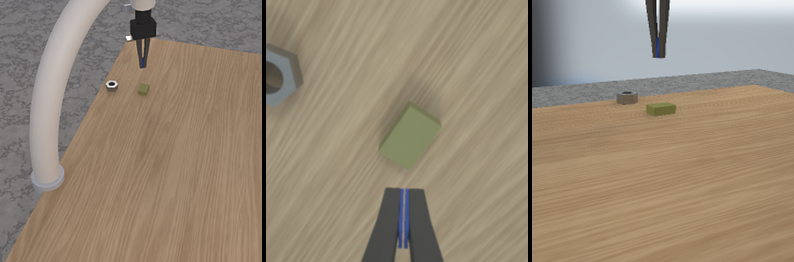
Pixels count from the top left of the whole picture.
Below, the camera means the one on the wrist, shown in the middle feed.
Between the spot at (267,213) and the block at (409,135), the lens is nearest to the block at (409,135).
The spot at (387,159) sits 27.9 cm from the camera.
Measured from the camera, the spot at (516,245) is 31.3 cm away.
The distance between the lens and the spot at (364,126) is 26.8 cm.
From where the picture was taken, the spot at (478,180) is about 28.7 cm away.
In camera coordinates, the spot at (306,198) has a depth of 29.4 cm.
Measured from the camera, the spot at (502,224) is 30.4 cm away.
